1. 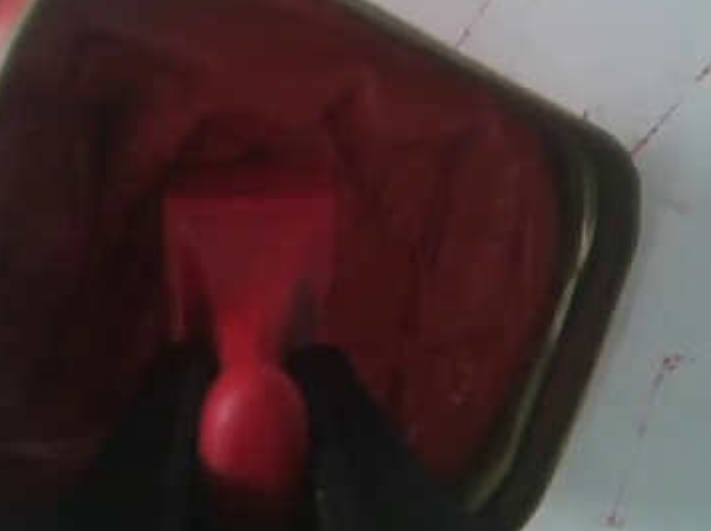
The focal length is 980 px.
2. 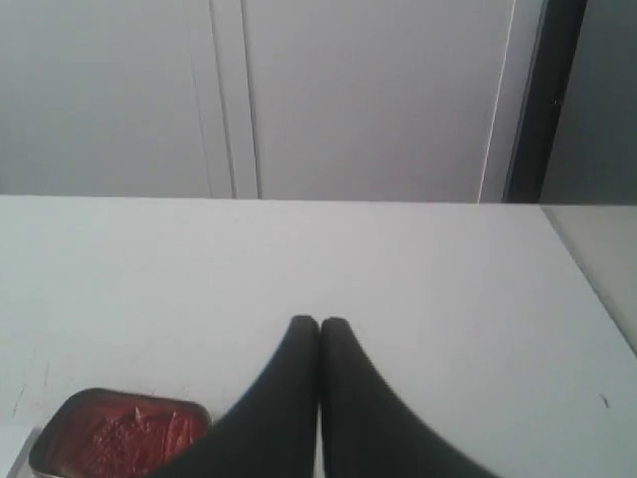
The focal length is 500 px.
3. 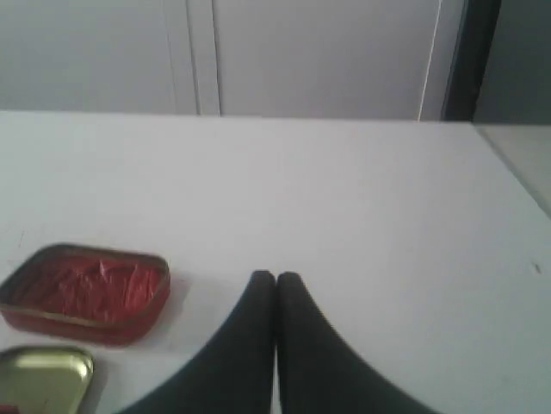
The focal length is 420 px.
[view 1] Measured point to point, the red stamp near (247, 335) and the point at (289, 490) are 0.017 meters apart.
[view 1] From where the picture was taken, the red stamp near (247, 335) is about 0.106 meters away.
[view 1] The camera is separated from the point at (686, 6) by 0.196 meters.
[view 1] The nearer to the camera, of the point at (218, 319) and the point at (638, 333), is the point at (218, 319).
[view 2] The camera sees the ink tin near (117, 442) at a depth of 0.419 meters.
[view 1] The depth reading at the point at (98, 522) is 0.084 meters.
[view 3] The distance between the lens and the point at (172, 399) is 0.062 meters.
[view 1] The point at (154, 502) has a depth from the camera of 0.087 meters.
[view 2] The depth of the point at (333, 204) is 0.763 meters.
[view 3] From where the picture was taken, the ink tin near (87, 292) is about 0.370 meters away.
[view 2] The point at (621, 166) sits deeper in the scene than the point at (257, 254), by 0.216 meters.
